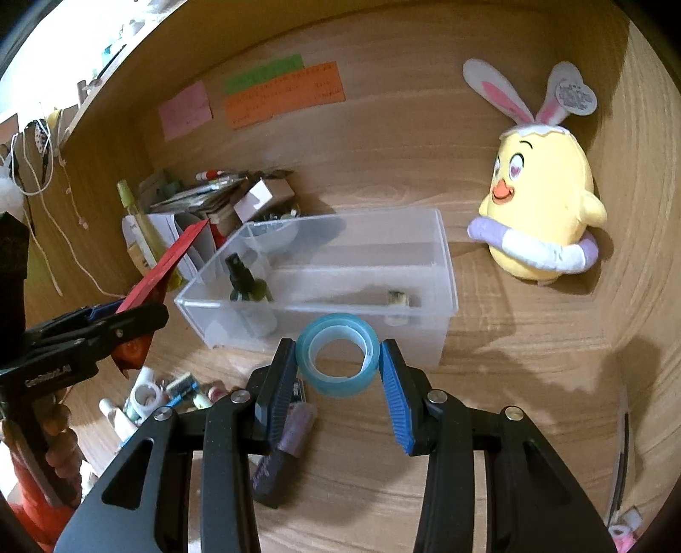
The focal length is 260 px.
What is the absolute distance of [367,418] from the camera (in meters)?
0.19

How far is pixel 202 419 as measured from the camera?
70mm

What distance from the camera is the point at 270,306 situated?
0.20 m

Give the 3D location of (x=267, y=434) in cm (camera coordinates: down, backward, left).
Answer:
(4.5, -6.6, 2.0)

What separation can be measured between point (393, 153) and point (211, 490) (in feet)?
1.29

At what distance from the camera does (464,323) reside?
0.777ft

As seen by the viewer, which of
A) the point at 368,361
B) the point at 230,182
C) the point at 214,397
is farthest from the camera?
the point at 230,182

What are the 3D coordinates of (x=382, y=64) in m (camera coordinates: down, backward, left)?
(-0.290, -0.257, -0.063)

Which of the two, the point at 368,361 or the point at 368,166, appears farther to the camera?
the point at 368,166

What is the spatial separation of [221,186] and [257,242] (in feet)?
0.34

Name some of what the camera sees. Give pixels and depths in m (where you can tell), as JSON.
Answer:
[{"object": "yellow chick plush", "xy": [541, 204], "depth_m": 0.181}, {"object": "blue tape roll", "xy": [338, 360], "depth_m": 0.235}, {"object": "bin", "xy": [442, 297]}, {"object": "pouch", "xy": [166, 264], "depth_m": 0.161}, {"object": "dark spray bottle", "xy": [247, 289], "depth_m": 0.243}, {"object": "purple tube", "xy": [285, 451], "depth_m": 0.154}]

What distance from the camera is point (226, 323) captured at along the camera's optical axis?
237mm

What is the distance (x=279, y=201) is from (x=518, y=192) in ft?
1.09

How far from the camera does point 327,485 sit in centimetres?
14.7

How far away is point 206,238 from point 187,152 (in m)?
0.22

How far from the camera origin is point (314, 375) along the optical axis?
4.49 inches

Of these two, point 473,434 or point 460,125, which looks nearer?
point 473,434

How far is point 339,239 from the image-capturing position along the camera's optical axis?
1.086 ft
